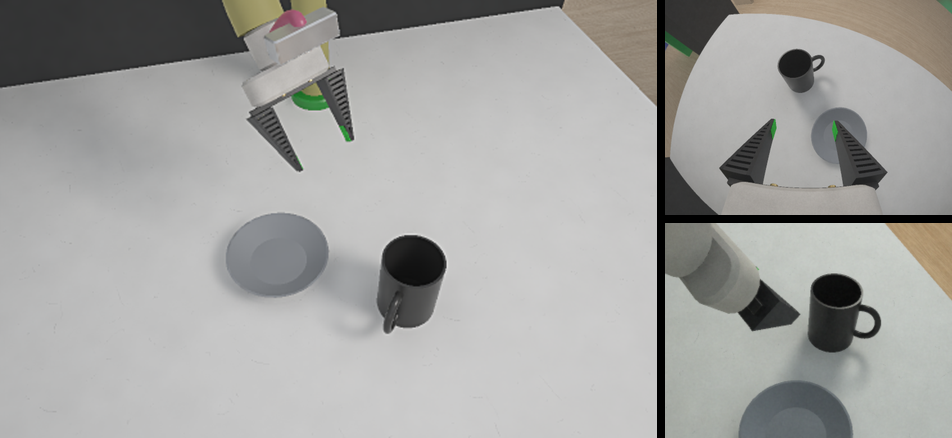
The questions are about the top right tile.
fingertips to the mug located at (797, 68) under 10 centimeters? No
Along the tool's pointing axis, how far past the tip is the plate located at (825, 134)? Close to 12.8 centimeters.
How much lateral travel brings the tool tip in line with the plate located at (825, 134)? Something like 5.0 centimeters to the right.
